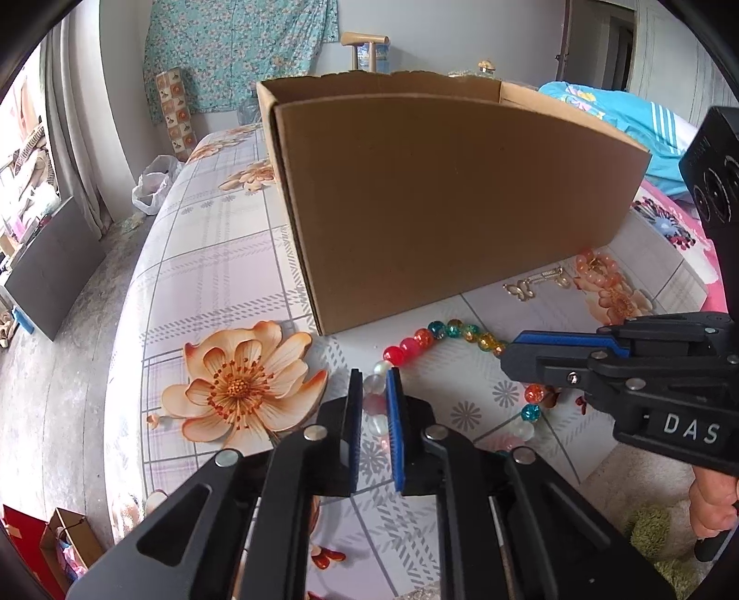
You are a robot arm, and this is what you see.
What depth does the camera see the surface at (291,415) at? (Unit: inches) Just the number.
=> 4.9
What depth does the camera see the surface at (544,294) at? (Unit: inches) Just the number.
=> 6.7
What depth does the camera see the surface at (137,332) at? (Unit: inches) Just the number.
=> 5.8
What depth does the camera see the surface at (296,310) at? (Unit: inches) Just the number.
=> 6.5
What depth does the camera see the surface at (540,131) at? (Unit: inches) Just the number.
=> 3.6
What depth does the camera see the surface at (257,412) at? (Unit: inches) Just the number.
=> 4.9
What's the depth to the surface at (529,395)? (Unit: inches) Just the number.
=> 5.0
Based on this photo, what's the distance between the surface at (291,415) and the surface at (529,395)? (Unit: inches) Just the number.
=> 4.7
